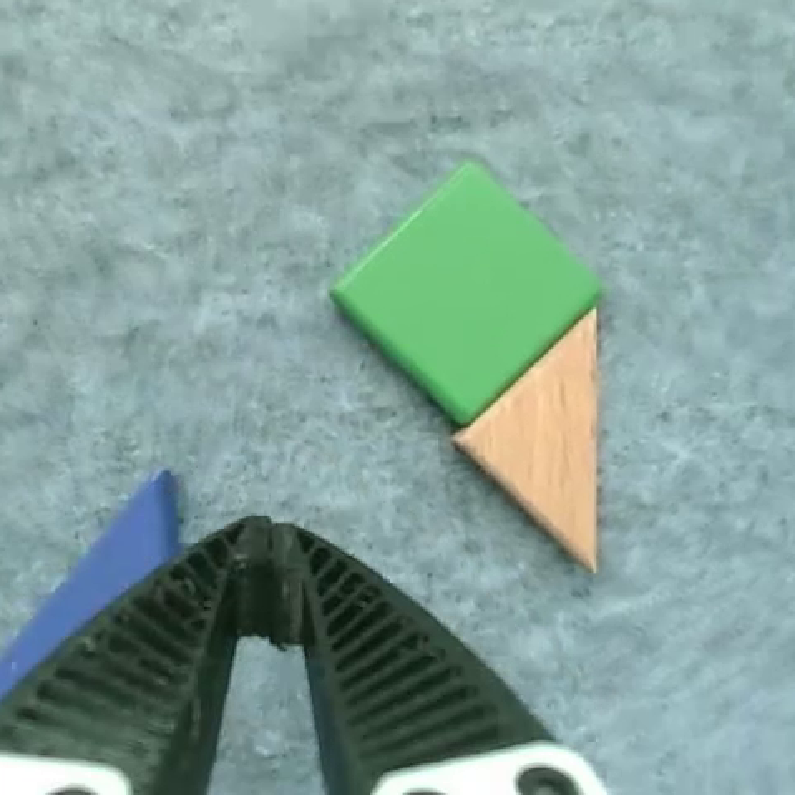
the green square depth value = 5 inches.
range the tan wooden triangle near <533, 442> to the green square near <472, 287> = 1 inch.
